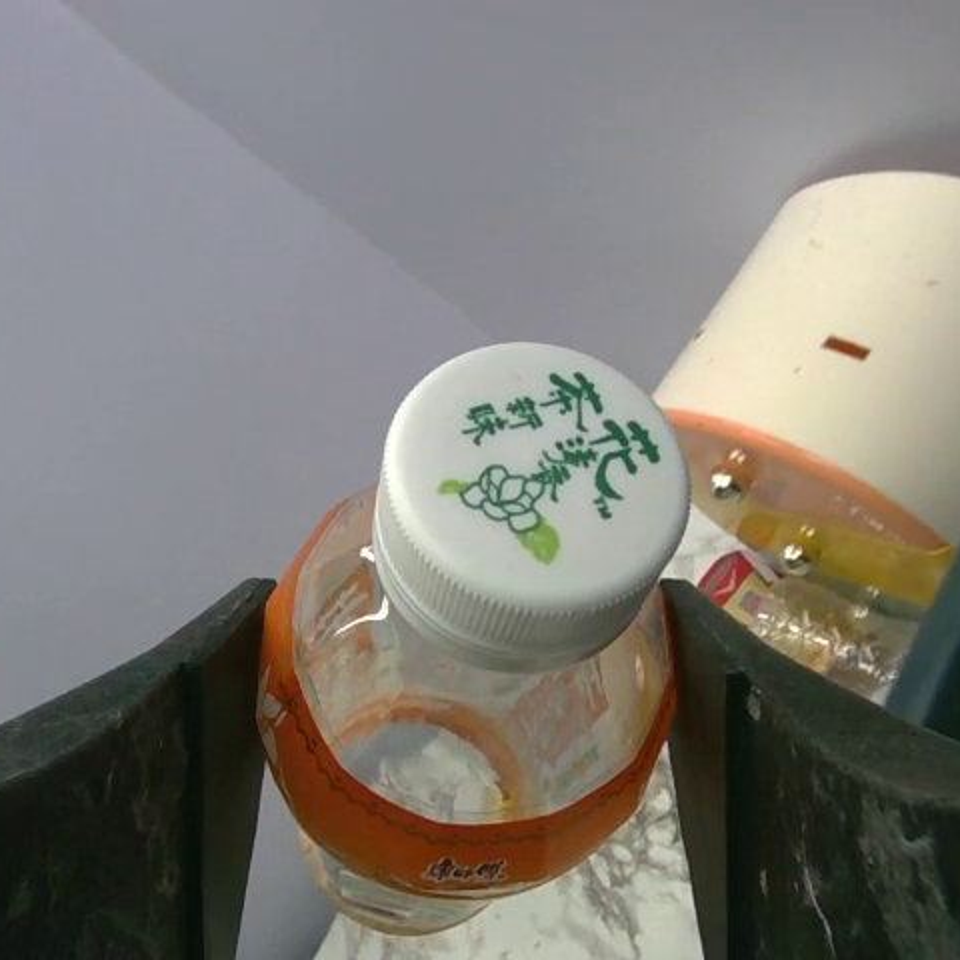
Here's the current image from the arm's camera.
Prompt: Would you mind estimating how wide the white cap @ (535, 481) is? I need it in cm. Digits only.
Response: 3.2

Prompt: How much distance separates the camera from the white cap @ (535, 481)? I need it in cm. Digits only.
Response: 9.0

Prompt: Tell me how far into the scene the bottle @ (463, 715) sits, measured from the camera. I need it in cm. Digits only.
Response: 10.8

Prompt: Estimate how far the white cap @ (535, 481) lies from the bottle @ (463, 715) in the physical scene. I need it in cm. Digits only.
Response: 3.5

